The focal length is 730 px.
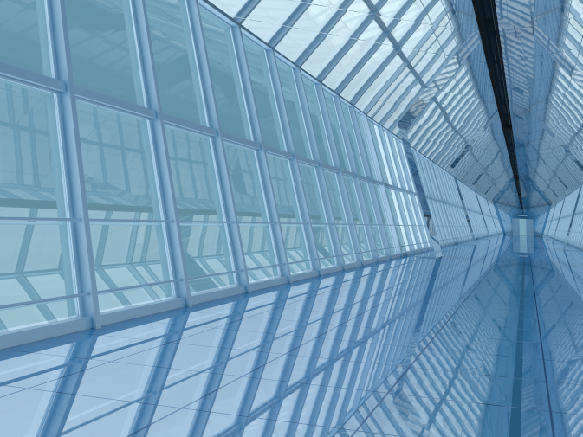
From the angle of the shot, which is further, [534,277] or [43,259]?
[43,259]

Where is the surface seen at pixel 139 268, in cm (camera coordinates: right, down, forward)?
(-690, 207, 3584)

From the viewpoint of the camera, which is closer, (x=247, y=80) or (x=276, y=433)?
(x=276, y=433)

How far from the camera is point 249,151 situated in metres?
31.4

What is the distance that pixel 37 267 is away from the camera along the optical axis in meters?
41.5

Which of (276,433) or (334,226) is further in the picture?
(334,226)

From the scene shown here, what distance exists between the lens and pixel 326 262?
29.7 metres

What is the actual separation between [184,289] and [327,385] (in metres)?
4.15

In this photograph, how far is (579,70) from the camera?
1282cm

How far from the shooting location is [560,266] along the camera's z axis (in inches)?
928

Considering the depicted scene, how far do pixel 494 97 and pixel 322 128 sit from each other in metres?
19.0

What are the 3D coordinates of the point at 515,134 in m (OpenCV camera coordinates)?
(6.35, -2.28, 20.84)

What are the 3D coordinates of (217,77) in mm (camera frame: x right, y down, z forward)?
(-3551, -6539, 34871)

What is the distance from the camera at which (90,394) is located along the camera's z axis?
4913 mm

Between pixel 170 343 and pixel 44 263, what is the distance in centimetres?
3634

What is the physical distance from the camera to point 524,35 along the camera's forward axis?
985cm

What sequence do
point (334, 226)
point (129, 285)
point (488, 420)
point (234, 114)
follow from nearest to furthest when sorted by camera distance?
point (488, 420)
point (334, 226)
point (234, 114)
point (129, 285)

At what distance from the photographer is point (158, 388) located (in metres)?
5.12

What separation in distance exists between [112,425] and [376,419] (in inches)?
56.7

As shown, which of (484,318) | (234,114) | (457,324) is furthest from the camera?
(234,114)

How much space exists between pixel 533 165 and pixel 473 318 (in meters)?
25.1

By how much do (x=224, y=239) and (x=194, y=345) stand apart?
24.4 meters

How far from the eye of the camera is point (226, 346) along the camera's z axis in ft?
22.1
